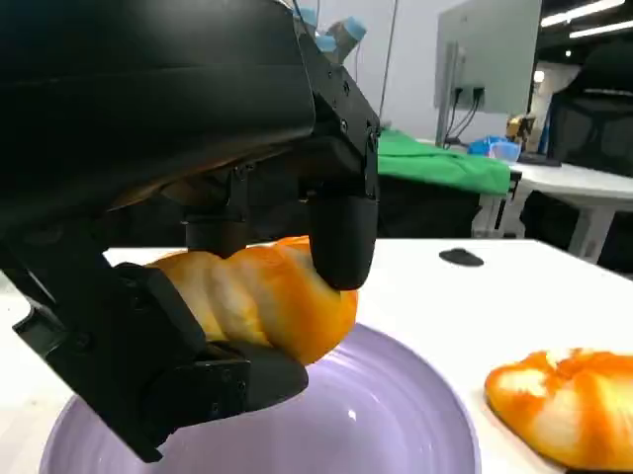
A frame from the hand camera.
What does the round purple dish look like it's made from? Smooth, glossy plastic or ceramic
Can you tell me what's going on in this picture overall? A black robotic gripper is holding a golden-orange, bread-like object above a purple dish on a white table. A similar object rests on the table to the right. Behind it are a green cloth, a white desk with a monitor, and a dark chair in what looks like an office or lab.
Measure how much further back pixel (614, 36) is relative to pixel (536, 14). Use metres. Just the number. 3.36
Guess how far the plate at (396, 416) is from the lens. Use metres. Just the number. 0.23
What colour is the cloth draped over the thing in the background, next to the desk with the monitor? Green
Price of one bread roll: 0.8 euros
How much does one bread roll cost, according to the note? One bread roll costs 0.8 euros.
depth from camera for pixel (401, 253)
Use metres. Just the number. 0.53
